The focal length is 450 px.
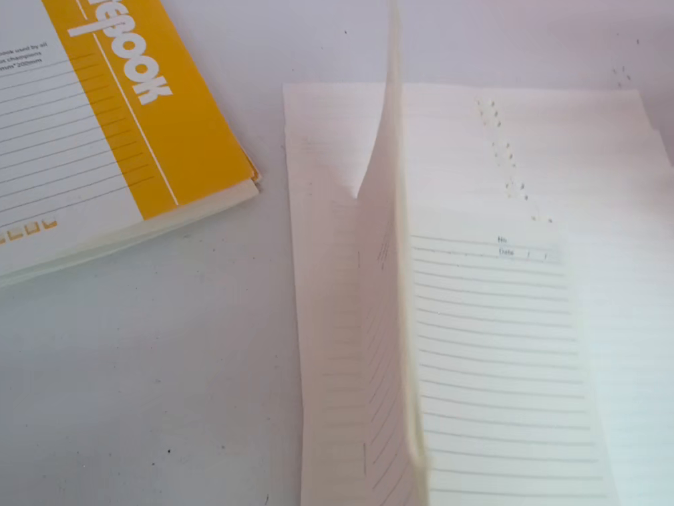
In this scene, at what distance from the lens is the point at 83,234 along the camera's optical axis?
25.4 centimetres

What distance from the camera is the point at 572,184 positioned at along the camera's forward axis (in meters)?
0.304

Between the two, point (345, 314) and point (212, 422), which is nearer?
point (212, 422)

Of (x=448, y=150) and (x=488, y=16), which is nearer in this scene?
(x=448, y=150)

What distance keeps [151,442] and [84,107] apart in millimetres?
177

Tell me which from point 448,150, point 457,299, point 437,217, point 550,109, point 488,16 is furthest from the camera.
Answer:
point 488,16

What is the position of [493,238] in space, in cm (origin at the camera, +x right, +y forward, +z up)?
(10.3, 27.9, 0.8)

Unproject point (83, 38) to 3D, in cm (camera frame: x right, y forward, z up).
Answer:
(-14.4, 31.0, 11.6)

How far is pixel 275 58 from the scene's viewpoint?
34.8 cm

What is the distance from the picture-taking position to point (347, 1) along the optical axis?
385mm

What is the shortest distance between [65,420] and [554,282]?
0.270 metres

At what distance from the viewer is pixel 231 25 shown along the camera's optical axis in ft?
1.181

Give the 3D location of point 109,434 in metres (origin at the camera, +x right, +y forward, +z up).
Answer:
(-0.102, 0.224, -0.079)

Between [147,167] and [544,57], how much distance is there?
0.319m

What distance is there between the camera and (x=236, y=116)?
1.047 ft

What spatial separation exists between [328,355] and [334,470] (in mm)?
55

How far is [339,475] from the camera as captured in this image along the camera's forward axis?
21.5 cm

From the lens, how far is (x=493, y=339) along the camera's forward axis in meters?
0.248

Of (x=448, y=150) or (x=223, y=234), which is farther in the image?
(x=448, y=150)

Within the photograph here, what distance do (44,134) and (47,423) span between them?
14.3cm

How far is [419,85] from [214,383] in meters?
0.242

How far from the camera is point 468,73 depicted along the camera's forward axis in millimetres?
356

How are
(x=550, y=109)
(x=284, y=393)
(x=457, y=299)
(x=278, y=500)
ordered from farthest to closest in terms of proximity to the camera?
(x=550, y=109), (x=457, y=299), (x=284, y=393), (x=278, y=500)
